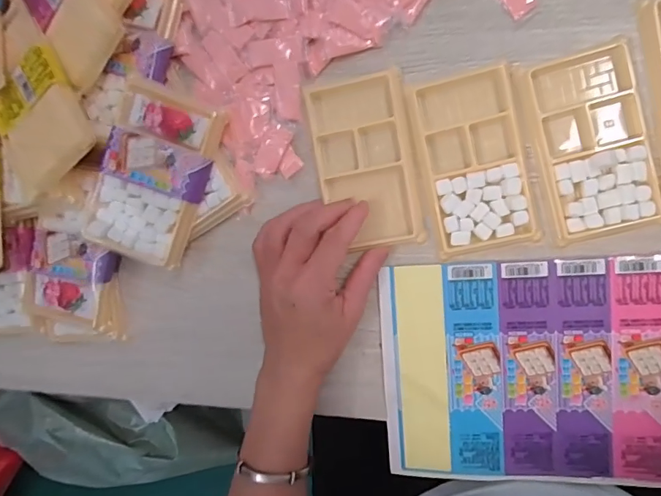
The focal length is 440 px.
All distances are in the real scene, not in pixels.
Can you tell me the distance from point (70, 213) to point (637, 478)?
499 mm

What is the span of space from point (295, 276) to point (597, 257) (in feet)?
0.731

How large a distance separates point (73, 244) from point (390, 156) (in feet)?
0.896

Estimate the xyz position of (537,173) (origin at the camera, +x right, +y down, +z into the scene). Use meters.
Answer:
(0.156, -0.056, 0.320)

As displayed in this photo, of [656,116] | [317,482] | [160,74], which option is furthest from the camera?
[317,482]

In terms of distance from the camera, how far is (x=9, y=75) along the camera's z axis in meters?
0.362

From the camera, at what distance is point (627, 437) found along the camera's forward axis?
317mm

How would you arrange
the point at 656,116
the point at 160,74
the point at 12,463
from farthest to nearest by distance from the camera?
the point at 12,463 > the point at 160,74 > the point at 656,116

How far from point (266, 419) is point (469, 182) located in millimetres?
231

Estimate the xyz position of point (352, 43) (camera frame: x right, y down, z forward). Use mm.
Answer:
(18, -158, 337)

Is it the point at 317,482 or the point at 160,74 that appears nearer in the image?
the point at 160,74

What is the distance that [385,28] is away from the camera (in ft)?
1.089

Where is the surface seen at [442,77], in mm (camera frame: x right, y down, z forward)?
(88, -133, 335)

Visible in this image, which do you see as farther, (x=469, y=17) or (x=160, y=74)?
(x=160, y=74)

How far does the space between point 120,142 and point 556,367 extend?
0.374 m

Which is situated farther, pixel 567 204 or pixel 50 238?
pixel 50 238

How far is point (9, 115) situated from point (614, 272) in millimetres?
487

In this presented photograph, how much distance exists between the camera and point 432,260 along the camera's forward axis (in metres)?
0.336

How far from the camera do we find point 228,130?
360mm

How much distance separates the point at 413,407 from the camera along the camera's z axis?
349mm

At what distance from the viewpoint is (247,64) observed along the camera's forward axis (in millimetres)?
353

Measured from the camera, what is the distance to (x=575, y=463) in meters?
0.327

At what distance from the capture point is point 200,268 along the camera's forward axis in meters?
0.389
